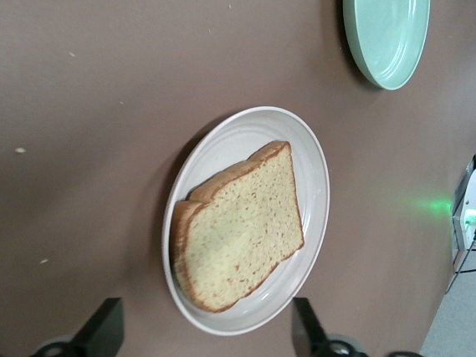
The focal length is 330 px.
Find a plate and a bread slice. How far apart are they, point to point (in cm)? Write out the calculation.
Plate: pixel (245, 131), depth ≈ 27.0 cm
Bread slice: pixel (238, 225), depth ≈ 26.2 cm
Gap in the image plane ≈ 7.7 cm
Depth gap = 27.0 - 26.2 = 0.8 cm
Distance = √(gap in the image plane² + depth gap²) = √(7.7² + 0.8²) = 7.7 cm
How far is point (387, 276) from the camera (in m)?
0.556
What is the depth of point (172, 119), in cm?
23.6
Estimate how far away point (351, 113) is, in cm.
39.6
